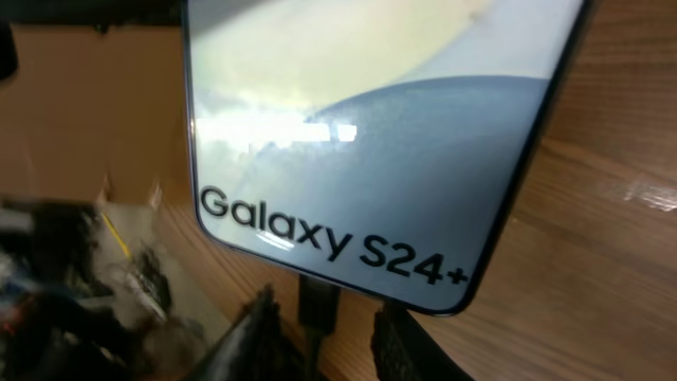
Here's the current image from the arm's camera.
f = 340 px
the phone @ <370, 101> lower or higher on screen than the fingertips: Higher.
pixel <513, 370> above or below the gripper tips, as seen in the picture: Below.
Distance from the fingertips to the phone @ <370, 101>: 6 centimeters.
